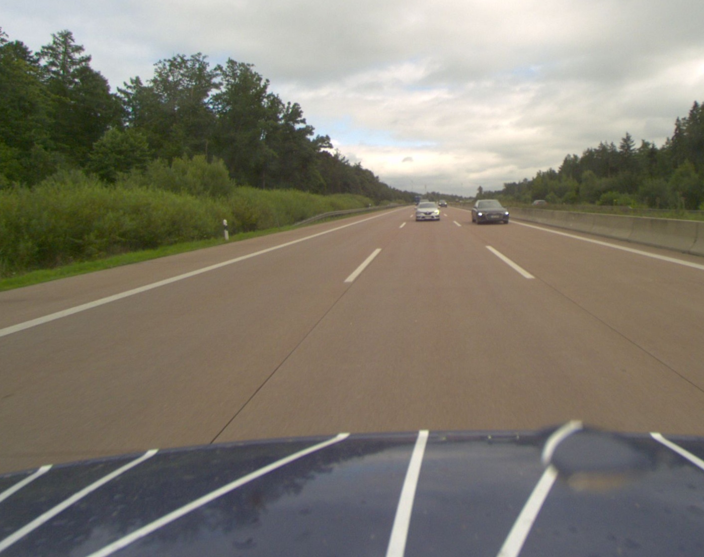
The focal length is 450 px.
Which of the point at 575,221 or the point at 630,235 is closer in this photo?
the point at 630,235

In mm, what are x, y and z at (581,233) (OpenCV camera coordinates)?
(9752, -1801, 17726)

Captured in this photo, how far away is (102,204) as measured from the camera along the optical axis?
1966 centimetres

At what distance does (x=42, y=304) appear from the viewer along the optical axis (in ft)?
31.1

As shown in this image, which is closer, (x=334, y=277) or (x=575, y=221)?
(x=334, y=277)

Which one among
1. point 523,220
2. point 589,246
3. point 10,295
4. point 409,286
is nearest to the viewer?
point 409,286

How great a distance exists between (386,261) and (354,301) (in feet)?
15.3

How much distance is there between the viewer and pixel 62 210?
18.0 metres

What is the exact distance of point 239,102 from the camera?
71823 mm

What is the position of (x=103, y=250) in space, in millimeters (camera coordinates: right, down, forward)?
(-9134, -1228, 18936)

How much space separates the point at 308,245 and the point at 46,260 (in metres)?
9.47

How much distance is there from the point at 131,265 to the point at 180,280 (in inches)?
140

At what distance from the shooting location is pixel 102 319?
789cm

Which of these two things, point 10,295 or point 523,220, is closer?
point 10,295

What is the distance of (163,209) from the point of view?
77.7 ft

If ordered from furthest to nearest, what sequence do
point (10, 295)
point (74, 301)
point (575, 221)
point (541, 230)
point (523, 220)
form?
1. point (523, 220)
2. point (541, 230)
3. point (575, 221)
4. point (10, 295)
5. point (74, 301)

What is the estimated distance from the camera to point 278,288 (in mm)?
9480

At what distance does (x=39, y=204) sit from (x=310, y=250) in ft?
32.2

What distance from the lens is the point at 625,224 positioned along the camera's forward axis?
45.9 feet

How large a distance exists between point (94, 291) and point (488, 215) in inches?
952

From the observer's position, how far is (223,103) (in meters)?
72.0

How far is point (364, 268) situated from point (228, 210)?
19.1 meters

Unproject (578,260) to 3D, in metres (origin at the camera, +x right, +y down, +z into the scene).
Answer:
(5.76, -0.42, 10.74)
